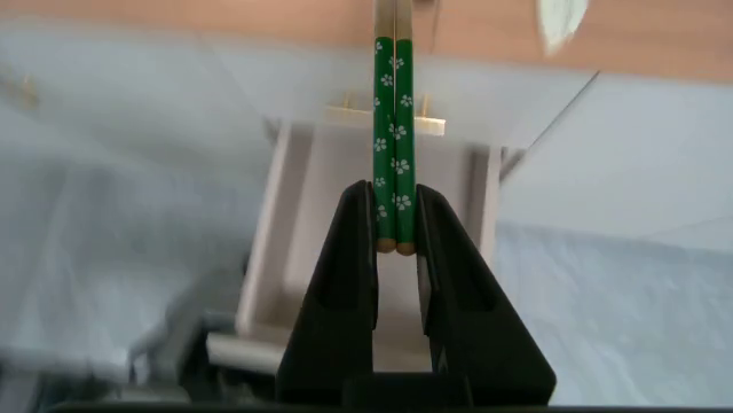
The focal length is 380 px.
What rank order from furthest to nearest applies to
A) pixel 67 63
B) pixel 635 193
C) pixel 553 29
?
pixel 635 193 → pixel 67 63 → pixel 553 29

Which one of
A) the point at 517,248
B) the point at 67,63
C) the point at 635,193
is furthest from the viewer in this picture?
the point at 517,248

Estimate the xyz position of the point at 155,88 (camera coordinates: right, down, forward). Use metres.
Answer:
(-0.256, -0.139, 0.455)

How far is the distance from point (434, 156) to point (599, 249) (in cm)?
56.0

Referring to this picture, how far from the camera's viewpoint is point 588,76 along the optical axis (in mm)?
327

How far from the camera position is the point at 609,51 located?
0.997 ft

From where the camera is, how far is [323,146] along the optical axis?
26.86 inches

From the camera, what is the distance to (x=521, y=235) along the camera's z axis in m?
0.953

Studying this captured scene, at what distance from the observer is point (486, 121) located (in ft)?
1.420

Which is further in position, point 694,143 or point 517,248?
point 517,248

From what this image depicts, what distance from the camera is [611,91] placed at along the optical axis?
1.133ft

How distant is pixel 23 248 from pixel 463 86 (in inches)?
50.99

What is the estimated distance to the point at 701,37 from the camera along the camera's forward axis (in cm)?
30.4

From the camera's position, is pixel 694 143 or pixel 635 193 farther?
pixel 635 193

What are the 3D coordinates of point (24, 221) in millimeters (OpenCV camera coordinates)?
(-943, 53, 1030)

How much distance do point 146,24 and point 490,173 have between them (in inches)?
17.53

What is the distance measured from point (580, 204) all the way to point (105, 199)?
122.6 cm

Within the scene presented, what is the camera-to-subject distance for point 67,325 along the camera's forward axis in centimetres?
107.9

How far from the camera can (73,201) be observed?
1101mm

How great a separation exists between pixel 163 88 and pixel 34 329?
1.091 metres

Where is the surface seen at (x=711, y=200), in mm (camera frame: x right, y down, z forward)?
(542, -4, 585)

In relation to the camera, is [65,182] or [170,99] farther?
[65,182]

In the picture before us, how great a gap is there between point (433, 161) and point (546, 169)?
0.194 m
